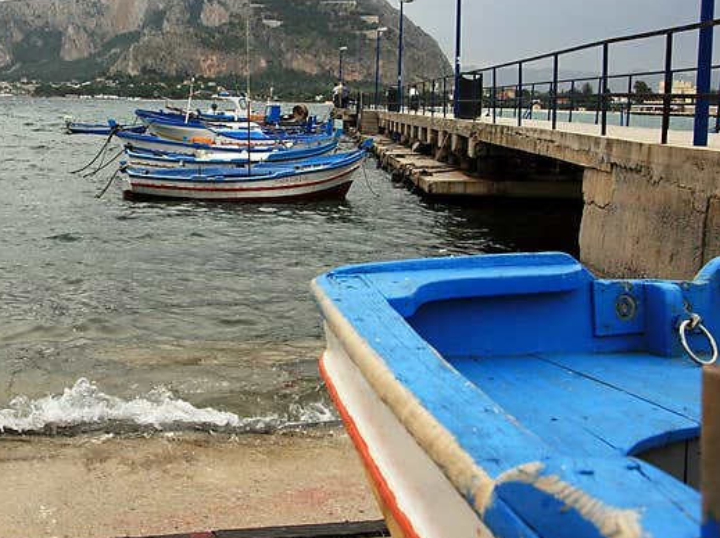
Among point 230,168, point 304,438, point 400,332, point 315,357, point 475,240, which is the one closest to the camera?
point 400,332

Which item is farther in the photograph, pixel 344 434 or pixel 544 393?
pixel 344 434

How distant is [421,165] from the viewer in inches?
926

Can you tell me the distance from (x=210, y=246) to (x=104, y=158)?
75.1 feet

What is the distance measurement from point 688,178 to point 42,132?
57529 millimetres

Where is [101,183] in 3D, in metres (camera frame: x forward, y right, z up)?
(25.22, -8.52, 2.81)

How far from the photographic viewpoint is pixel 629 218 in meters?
9.86

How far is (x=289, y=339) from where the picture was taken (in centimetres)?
884

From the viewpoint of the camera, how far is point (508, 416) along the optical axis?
2.16 m

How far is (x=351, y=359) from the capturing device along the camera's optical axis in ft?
9.28

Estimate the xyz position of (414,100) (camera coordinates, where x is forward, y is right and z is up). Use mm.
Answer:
(34755, 2327, 7385)

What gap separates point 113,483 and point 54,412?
157cm

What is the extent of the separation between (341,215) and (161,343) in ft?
37.2

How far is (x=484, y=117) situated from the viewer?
27685mm

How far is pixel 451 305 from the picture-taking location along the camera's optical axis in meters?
3.66

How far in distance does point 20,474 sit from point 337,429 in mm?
2387

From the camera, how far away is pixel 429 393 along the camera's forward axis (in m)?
2.30

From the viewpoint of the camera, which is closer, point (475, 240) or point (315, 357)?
point (315, 357)

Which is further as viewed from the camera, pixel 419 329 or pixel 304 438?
pixel 304 438

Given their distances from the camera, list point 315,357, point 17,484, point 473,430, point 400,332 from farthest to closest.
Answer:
point 315,357
point 17,484
point 400,332
point 473,430

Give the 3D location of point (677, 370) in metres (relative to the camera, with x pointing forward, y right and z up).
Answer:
(3.58, 1.33, -0.43)

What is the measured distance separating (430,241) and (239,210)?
5.62 metres

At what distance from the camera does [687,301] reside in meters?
3.87
